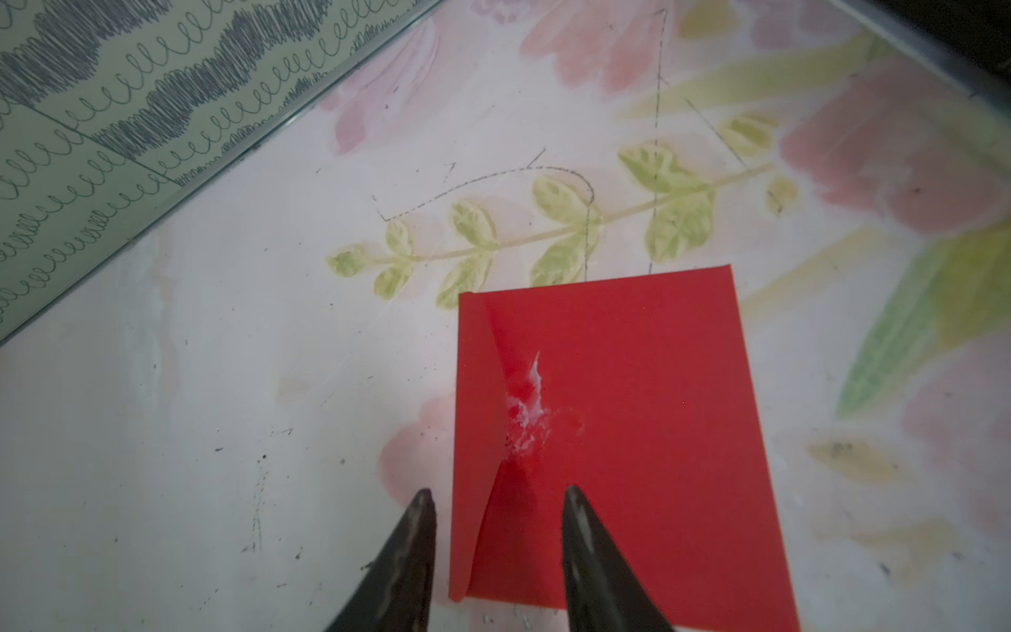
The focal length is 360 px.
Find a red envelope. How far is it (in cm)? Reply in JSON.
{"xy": [629, 438], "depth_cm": 12.8}
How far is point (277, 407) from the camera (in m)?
0.177
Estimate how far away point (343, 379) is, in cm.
17.0
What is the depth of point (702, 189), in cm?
14.4
